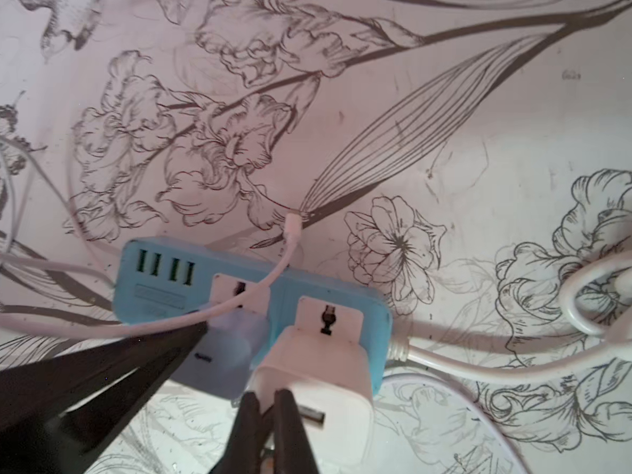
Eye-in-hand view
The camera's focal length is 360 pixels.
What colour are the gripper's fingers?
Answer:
The gripper's fingers are black.
Report the depth value at the worktop near (484, 117). Answer in millimeters. Just the number.
Answer:
215
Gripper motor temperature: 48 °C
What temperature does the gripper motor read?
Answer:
48 °C
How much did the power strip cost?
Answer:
I can't tell the power strip's price from a photo.
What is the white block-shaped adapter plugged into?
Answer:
The blue power strip
